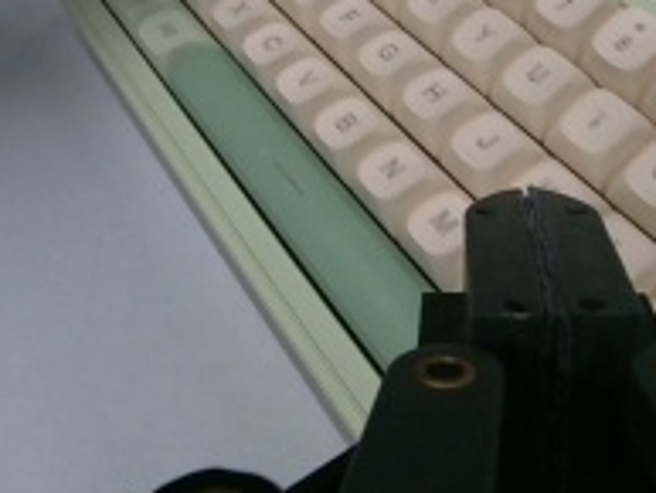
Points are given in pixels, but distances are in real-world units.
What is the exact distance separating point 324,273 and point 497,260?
0.079m

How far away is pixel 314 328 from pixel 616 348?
0.092 meters

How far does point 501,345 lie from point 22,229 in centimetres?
19.4

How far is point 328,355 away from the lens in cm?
15.1

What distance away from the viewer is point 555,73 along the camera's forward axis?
0.504 feet

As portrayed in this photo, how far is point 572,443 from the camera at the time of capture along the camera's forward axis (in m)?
0.072

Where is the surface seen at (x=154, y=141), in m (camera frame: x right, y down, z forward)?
(-0.044, -0.028, 0.204)

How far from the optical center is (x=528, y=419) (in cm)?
7.2

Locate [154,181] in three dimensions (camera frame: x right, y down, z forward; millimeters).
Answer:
(-49, -19, 225)

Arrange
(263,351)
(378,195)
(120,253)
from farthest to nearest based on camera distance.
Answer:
(120,253) > (263,351) > (378,195)

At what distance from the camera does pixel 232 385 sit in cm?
18.1

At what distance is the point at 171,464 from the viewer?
17.7cm

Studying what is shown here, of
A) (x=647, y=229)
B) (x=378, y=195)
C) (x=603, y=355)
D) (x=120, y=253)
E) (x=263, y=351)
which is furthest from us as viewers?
(x=120, y=253)

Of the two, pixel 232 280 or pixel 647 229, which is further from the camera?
pixel 232 280

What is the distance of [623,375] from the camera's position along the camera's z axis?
0.225 feet

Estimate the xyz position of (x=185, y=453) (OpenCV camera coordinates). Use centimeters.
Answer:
(-3.1, 4.6, 17.7)

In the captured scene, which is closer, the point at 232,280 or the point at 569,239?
the point at 569,239

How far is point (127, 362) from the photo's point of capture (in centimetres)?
19.6

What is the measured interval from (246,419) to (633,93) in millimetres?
112

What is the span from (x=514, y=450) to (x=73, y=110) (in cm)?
21.8

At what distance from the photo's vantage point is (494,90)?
0.163 m

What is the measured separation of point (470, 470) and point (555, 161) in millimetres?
106

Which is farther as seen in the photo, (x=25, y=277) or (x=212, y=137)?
(x=25, y=277)
